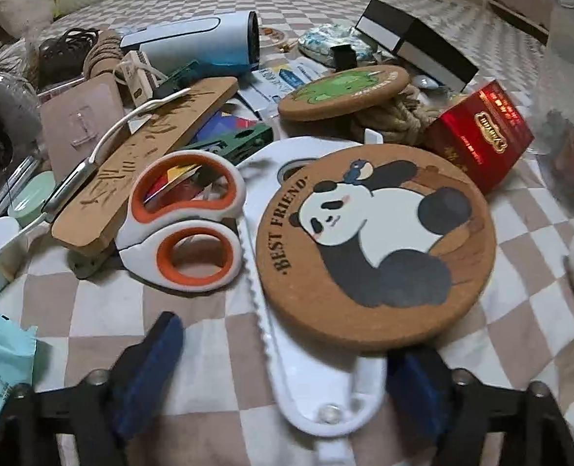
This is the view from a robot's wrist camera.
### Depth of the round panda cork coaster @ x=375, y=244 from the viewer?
roughly 102 millimeters

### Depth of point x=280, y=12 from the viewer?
roughly 419 millimeters

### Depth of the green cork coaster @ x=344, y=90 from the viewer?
roughly 177 millimeters

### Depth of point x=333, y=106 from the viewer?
roughly 164 millimeters

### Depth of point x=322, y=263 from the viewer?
roughly 103 millimeters

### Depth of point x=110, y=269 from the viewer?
roughly 128 millimeters

